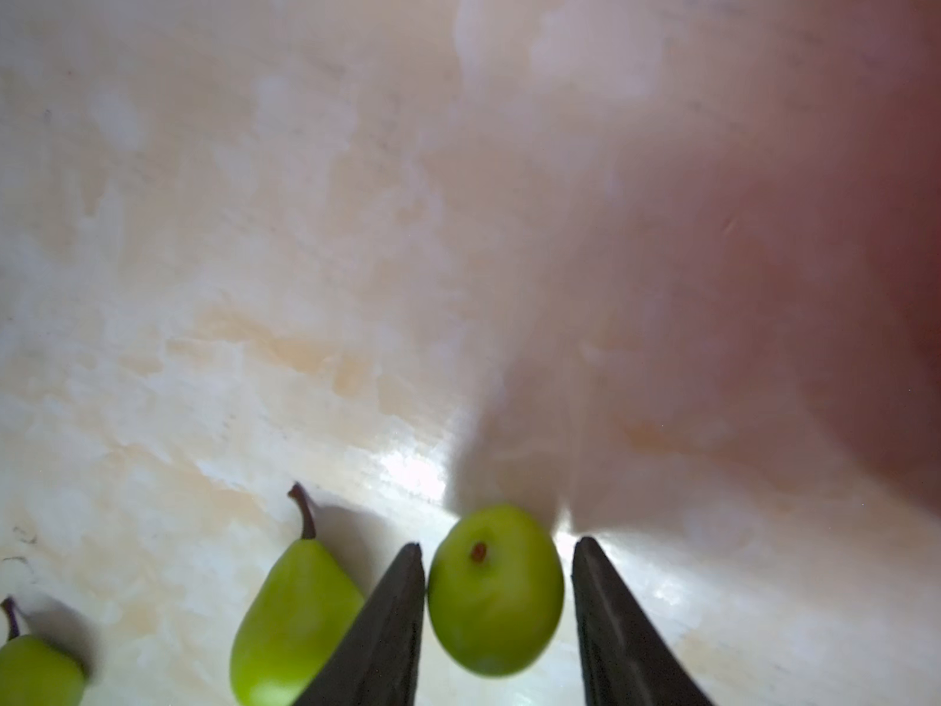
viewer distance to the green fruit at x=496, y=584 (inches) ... 3.3
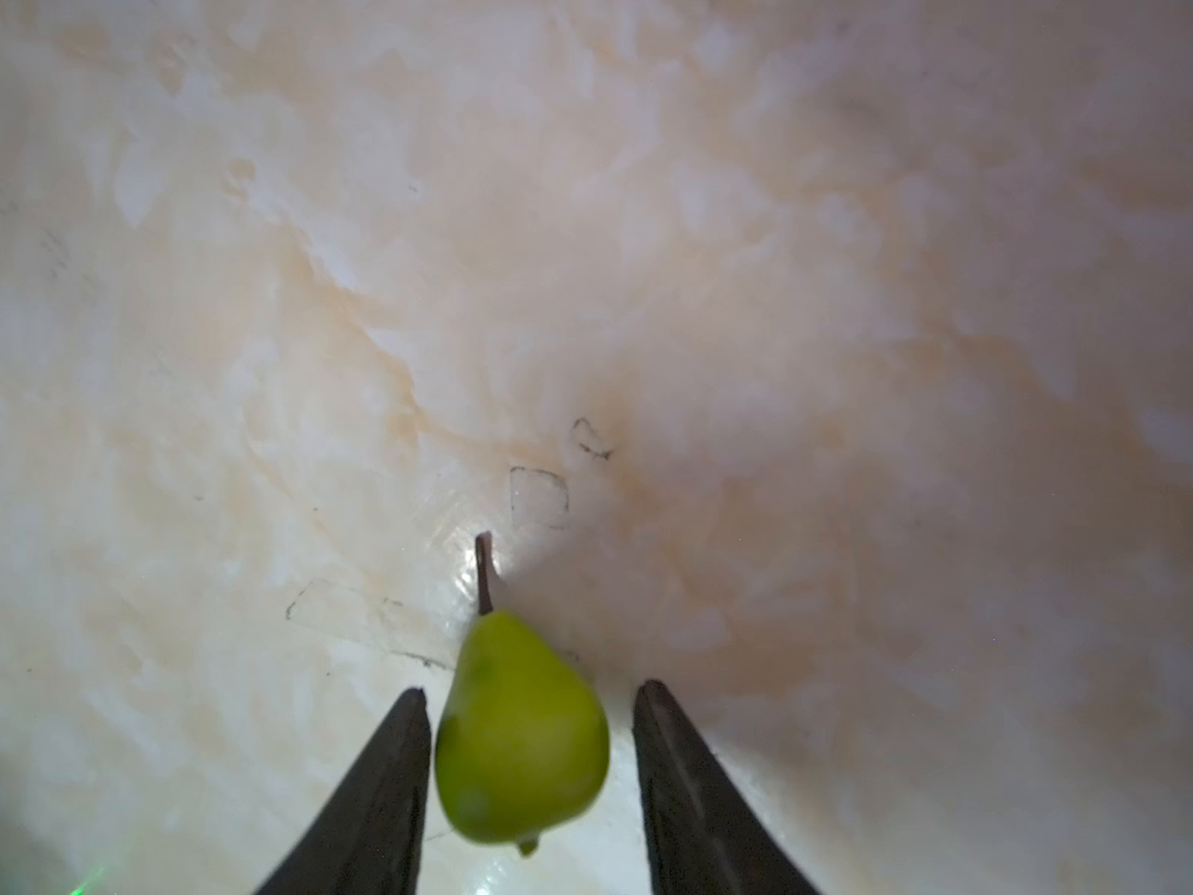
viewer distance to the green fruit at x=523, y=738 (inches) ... 3.2
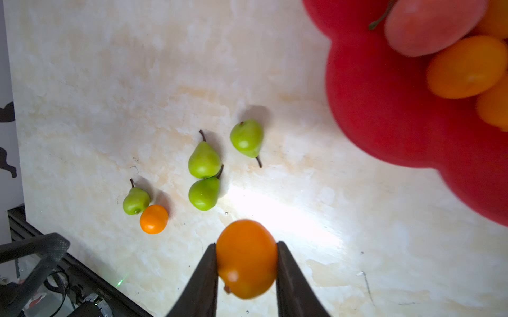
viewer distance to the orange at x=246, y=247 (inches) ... 3.2
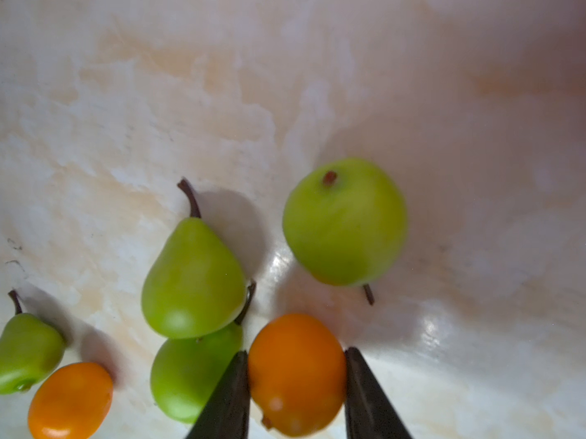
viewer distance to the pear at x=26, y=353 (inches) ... 5.2
